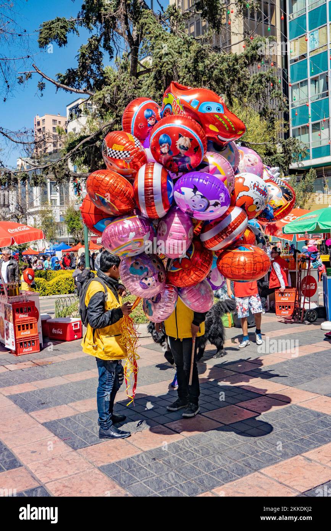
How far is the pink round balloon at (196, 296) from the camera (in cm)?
401.2
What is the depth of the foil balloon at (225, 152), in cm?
399.0
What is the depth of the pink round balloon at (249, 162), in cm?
423.0
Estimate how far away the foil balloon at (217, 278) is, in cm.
431.6
